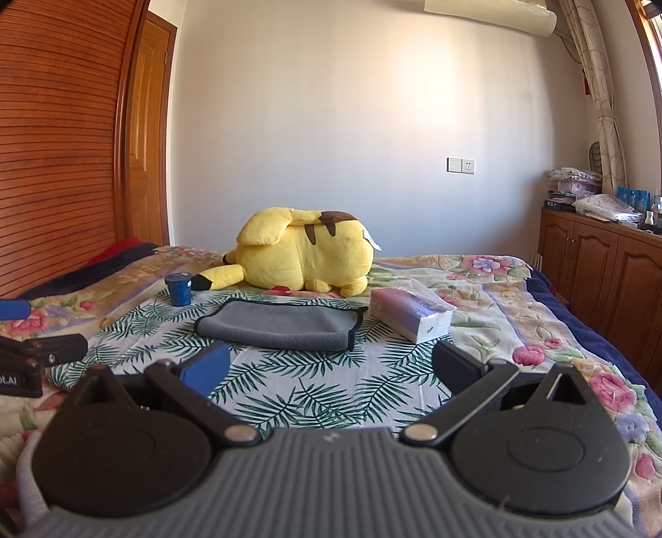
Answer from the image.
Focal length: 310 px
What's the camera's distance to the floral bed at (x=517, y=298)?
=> 76 cm
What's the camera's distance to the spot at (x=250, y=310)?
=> 61 cm
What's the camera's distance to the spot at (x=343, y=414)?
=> 34 cm
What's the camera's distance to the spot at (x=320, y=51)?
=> 151 cm
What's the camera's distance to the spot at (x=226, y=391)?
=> 37 cm
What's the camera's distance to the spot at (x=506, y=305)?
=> 71 cm
